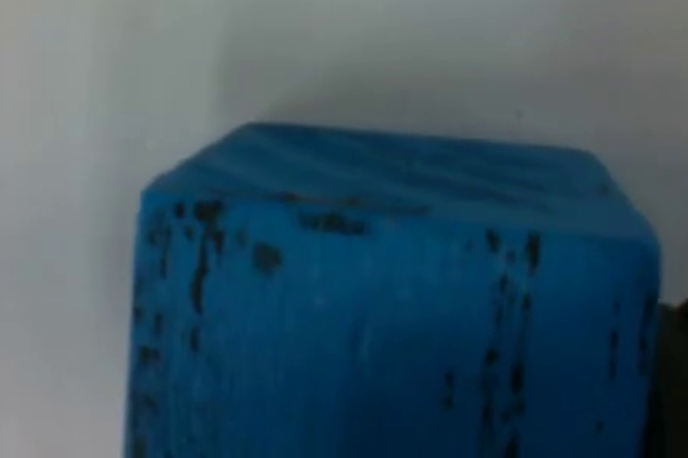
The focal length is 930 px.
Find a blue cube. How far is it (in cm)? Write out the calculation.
Position in the image: (390, 306)
Endpoints: (133, 291), (659, 291)
Span in pixels = 659 - 133 = 526 px
Actual span ≈ 5.1 cm
Depth = focal length · actual span / span in pixels = 930 · 5.1 / 526 = 9.0 cm
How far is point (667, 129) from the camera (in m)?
0.13
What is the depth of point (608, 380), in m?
0.09
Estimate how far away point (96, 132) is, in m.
0.15
